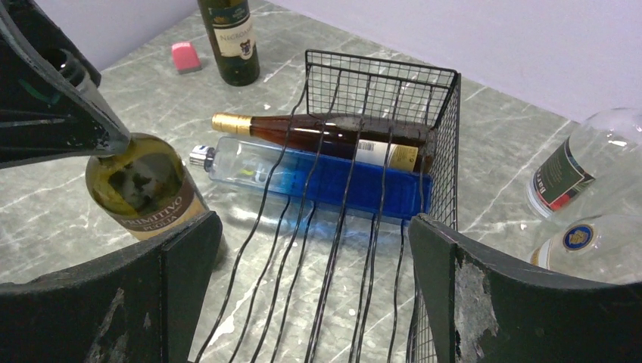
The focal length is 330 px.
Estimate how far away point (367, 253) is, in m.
0.420
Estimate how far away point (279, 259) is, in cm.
42.2
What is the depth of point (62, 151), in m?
0.179
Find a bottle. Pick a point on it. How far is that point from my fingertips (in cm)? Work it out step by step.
Where the fingertips would meet: pixel (314, 221), depth ≈ 14.9 cm
Bottle: pixel (225, 15), depth ≈ 48.4 cm
Forward = object depth - fingertip depth = 48.4 - 14.9 = 33.5 cm
Right of the fingertips ≈ -14.4 cm
Down from the fingertips ≈ -26.3 cm
Straight-line distance = sqrt(forward^2 + right^2 + down^2) = sqrt(33.5^2 + (-14.4)^2 + (-26.3)^2) = 45.0 cm
